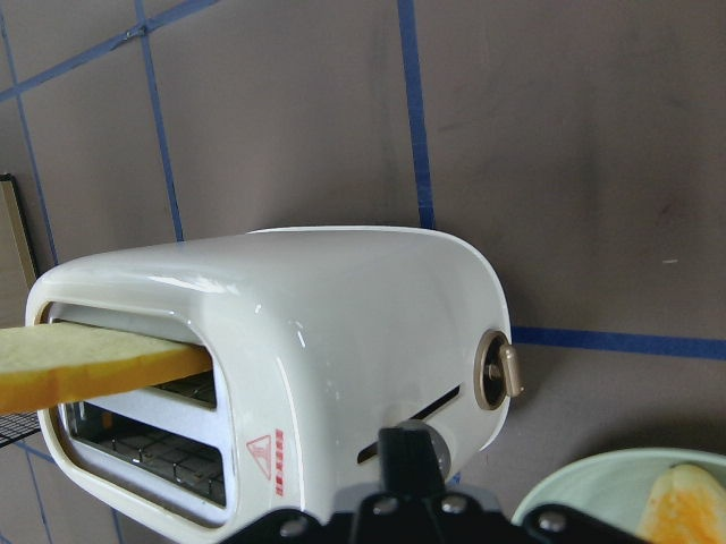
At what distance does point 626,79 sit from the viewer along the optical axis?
24.0 cm

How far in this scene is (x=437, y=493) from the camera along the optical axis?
0.393ft

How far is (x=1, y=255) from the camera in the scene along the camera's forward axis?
0.605 metres

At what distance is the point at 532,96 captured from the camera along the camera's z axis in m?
0.266

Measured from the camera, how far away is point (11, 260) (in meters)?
0.612

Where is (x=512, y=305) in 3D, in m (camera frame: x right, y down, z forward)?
(0.082, 0.019, 0.295)

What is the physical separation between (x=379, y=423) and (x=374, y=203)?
0.583ft

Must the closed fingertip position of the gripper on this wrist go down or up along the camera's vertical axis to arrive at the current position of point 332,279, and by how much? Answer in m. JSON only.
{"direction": "up", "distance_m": 0.055}

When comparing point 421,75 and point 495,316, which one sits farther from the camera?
point 421,75

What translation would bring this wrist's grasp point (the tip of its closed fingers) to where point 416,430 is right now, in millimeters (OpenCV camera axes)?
(3, -11, -5)

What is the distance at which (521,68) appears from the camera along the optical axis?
26.6 cm

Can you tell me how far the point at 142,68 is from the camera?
438 mm

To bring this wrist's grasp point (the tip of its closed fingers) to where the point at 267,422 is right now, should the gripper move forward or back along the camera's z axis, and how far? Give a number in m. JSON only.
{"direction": "forward", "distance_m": 0.020}

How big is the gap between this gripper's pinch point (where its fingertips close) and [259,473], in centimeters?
5.8

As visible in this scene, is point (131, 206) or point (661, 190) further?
point (131, 206)

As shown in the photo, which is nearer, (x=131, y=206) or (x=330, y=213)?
(x=330, y=213)

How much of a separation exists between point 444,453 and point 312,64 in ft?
0.852

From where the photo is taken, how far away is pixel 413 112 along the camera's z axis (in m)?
0.306

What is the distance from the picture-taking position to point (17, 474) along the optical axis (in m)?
0.836

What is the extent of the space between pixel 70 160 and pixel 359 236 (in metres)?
0.405

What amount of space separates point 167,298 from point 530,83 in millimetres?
201

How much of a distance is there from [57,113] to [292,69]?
1.054ft

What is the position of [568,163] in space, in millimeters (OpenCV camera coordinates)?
(101, -54, 263)

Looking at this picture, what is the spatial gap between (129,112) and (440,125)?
0.995ft

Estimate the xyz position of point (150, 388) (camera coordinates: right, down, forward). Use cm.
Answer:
(-9.6, 5.2, 23.7)

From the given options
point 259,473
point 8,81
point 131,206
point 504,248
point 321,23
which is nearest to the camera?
point 259,473

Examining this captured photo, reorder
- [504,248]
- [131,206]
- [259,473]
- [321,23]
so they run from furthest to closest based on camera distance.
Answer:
[131,206] → [321,23] → [504,248] → [259,473]
